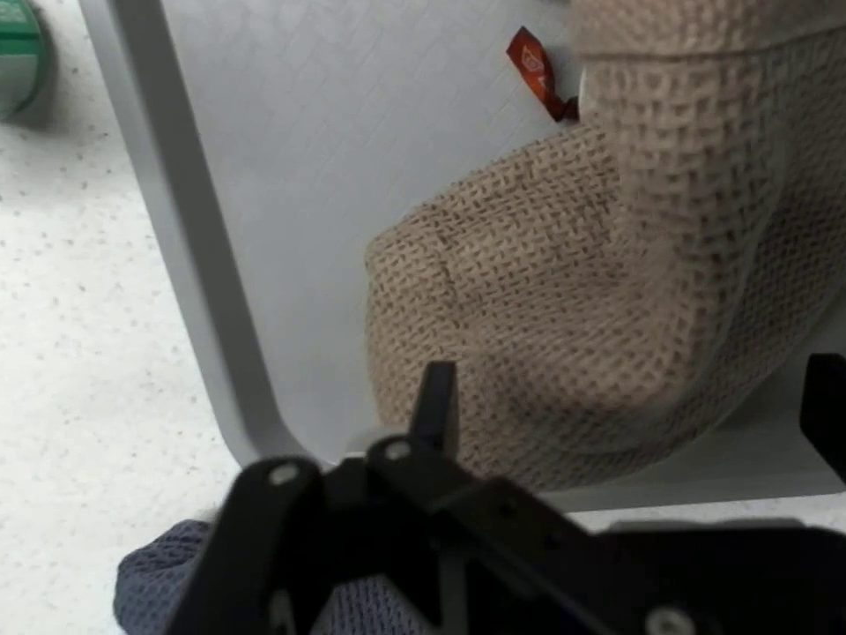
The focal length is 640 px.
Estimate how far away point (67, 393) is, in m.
0.29
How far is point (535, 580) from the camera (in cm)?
7.7
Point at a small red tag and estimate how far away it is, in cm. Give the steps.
Pixel: (536, 71)
Edges: (515, 34), (569, 119)
Size in the image = √((569 − 515)² + (119 − 34)²) = 101 px
Physical size ≈ 3.5 cm
Depth = focal length × physical size ÷ size in the image = 640 × 3.5 ÷ 101 = 22.2 cm
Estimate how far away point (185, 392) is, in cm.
28.8
